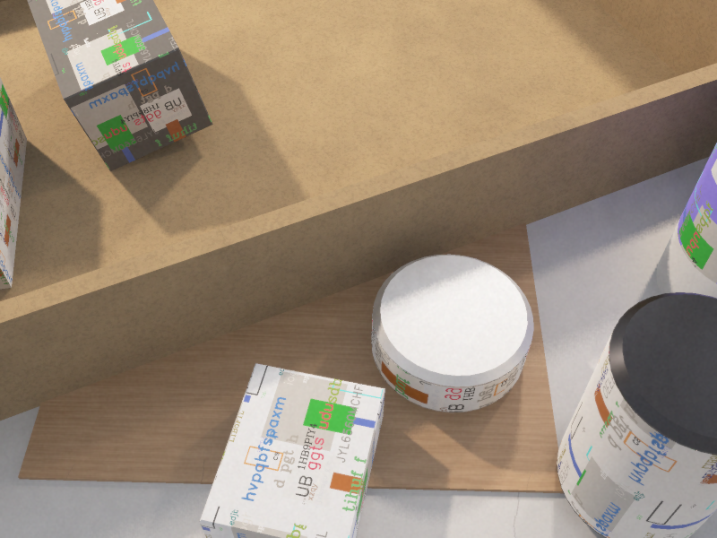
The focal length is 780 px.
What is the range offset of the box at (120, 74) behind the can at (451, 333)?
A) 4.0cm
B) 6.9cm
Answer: B)
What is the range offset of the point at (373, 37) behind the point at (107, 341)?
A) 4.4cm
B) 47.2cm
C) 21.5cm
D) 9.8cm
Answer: C)
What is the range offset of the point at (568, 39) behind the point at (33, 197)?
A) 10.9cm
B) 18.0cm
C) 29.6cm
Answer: A)
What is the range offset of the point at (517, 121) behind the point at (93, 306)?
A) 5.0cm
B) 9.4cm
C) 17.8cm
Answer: C)
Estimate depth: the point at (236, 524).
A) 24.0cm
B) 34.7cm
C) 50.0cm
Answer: B)
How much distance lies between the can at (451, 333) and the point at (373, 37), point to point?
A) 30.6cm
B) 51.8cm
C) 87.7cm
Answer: A)
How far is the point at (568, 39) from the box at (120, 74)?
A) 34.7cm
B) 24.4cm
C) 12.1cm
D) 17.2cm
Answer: A)
